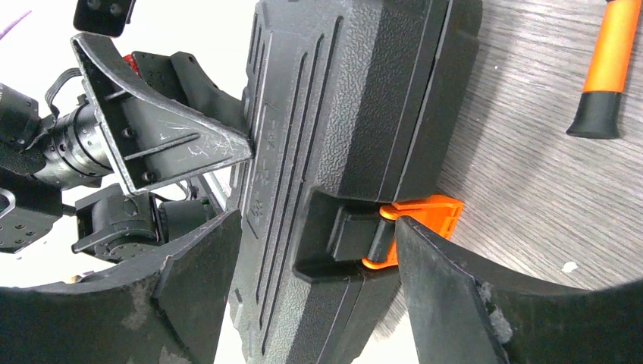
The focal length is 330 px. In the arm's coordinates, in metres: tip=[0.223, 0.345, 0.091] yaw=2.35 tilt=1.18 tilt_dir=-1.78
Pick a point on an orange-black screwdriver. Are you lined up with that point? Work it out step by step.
Orange-black screwdriver: at (597, 114)
Spot straight below the gripper: (316, 220)
Offset right in the picture ≈ 0.087 m
Offset up in the picture ≈ 0.042 m
Picture right, in the arm's axes = (cos(yaw), sin(yaw)) = (cos(2.35), sin(2.35)) = (-0.703, 0.711)
Picture up, in the arm's axes = (-sin(yaw), cos(yaw)) = (-0.711, -0.703)
Move = offset right × picture right + offset up × picture up = 0.087 × (-0.703, 0.711) + 0.042 × (-0.711, -0.703) = (-0.091, 0.032) m
New position = tip + move = (0.223, 0.345) + (-0.091, 0.032) = (0.132, 0.377) m
Length of the move = √((-0.091)² + 0.032²) = 0.096 m
Lined up (within 0.02 m)? 0.096 ≥ 0.02, so no
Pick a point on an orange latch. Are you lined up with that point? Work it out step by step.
Orange latch: at (436, 210)
Spot straight below the gripper: (316, 220)
Offset right in the picture ≈ 0.026 m
Offset up in the picture ≈ 0.004 m
Picture right, in the arm's axes = (cos(yaw), sin(yaw)) = (cos(2.35), sin(2.35)) = (-0.703, 0.711)
Picture up, in the arm's axes = (-sin(yaw), cos(yaw)) = (-0.711, -0.703)
Move = offset right × picture right + offset up × picture up = 0.026 × (-0.703, 0.711) + 0.004 × (-0.711, -0.703) = (-0.021, 0.016) m
New position = tip + move = (0.223, 0.345) + (-0.021, 0.016) = (0.202, 0.361) m
Length of the move = √((-0.021)² + 0.016²) = 0.026 m
Lined up (within 0.02 m)? 0.026 ≥ 0.02, so no
